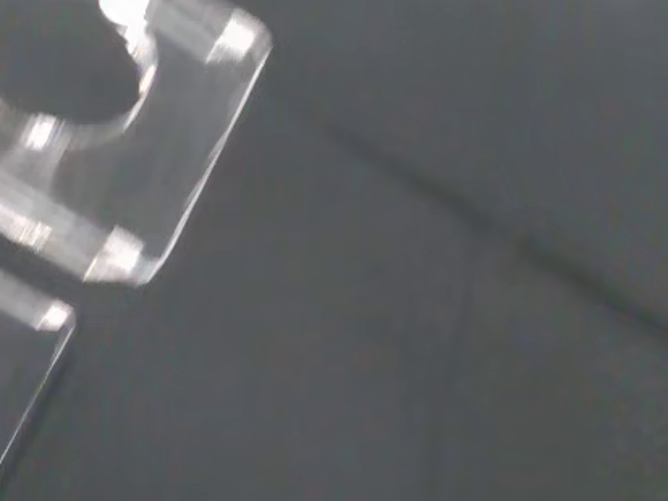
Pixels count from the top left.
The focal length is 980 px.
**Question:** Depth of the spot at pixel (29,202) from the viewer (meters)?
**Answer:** 0.203 m

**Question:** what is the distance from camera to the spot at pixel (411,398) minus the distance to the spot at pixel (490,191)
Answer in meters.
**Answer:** -0.096 m

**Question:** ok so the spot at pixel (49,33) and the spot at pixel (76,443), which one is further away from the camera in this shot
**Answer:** The spot at pixel (49,33)

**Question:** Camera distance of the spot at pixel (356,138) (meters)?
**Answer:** 0.531 m

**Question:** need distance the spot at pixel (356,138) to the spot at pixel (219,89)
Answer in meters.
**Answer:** 0.300 m

